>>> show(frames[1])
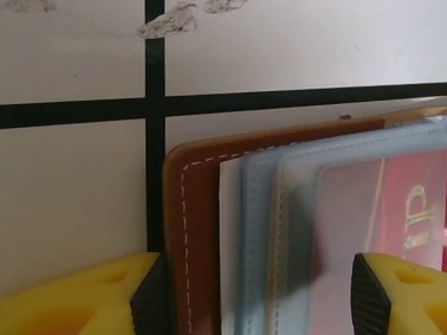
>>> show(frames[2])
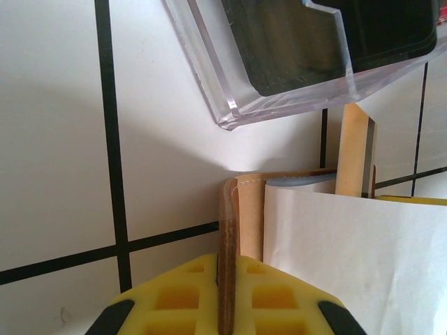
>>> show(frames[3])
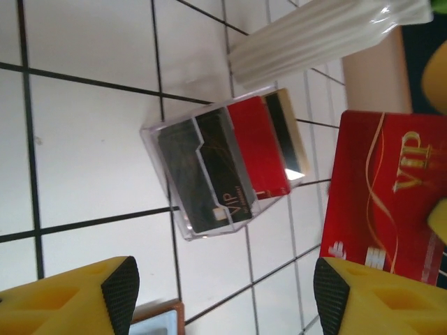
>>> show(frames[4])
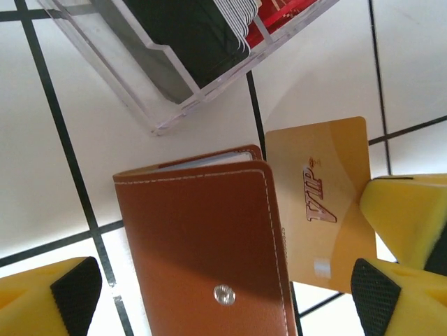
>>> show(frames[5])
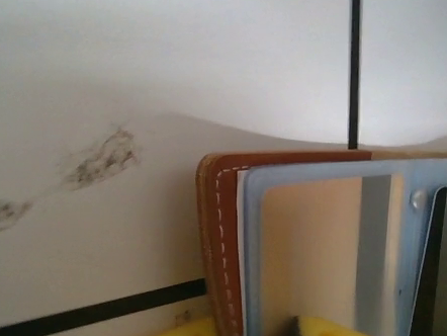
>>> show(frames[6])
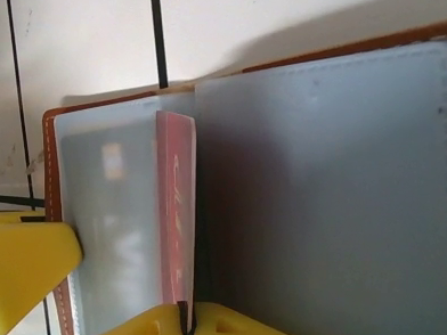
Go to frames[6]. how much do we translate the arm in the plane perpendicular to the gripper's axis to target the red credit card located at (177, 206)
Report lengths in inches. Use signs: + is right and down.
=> (-0.1, -0.8)
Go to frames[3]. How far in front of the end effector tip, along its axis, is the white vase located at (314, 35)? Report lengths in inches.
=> 8.2
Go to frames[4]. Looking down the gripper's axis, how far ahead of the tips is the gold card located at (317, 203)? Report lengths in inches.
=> 2.0
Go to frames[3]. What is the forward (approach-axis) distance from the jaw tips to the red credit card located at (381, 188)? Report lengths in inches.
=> 2.0
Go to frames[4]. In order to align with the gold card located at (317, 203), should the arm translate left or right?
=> right
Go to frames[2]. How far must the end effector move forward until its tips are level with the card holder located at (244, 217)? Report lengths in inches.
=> 0.9
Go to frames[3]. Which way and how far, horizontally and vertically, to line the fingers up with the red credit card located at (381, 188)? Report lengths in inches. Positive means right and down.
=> (+3.1, -0.1)
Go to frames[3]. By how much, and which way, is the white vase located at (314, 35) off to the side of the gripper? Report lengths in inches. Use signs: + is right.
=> +3.2
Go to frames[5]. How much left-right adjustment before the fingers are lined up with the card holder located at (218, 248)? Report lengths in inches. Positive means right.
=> -0.3
